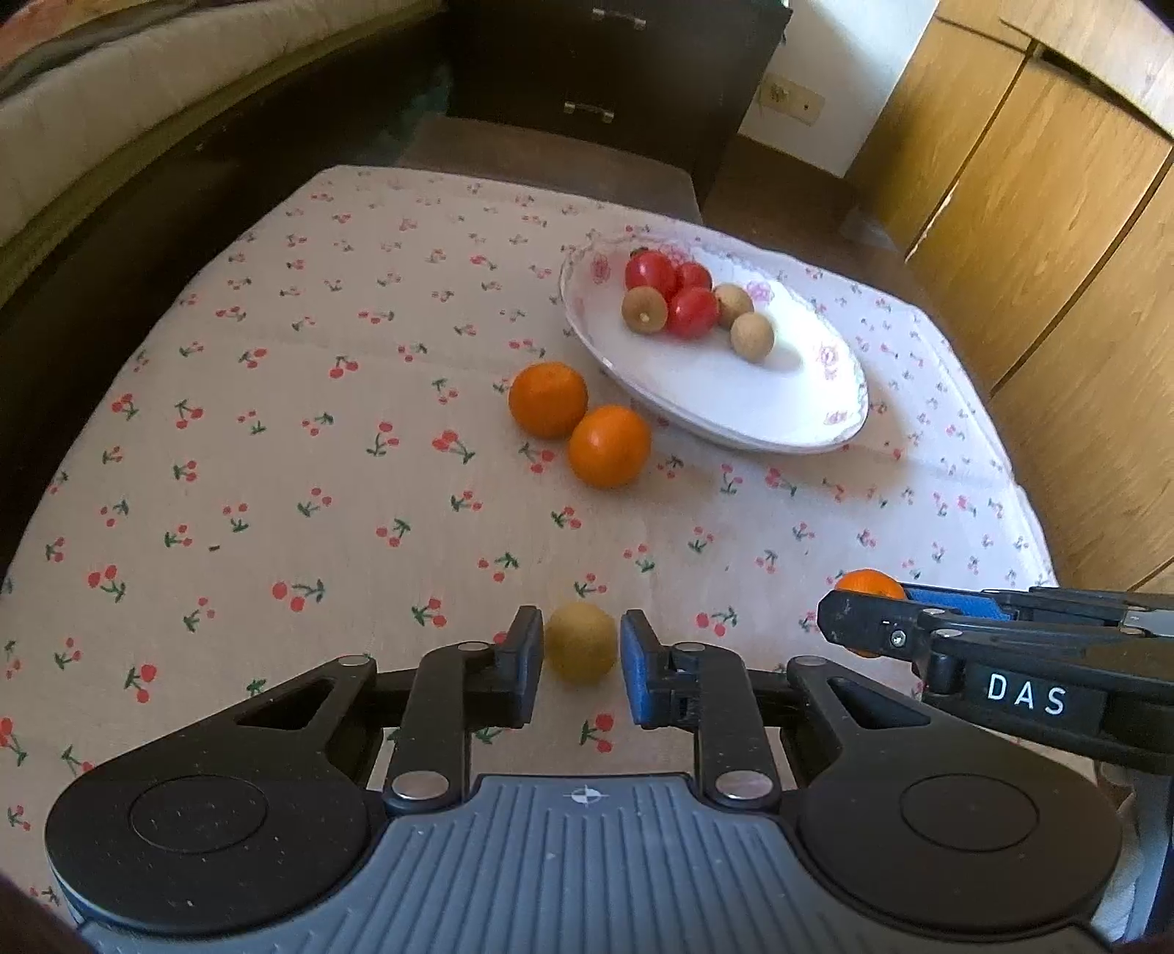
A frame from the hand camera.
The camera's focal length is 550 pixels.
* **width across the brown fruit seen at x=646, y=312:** 2.5 centimetres
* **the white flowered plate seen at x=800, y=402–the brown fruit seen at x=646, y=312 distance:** 10.2 centimetres
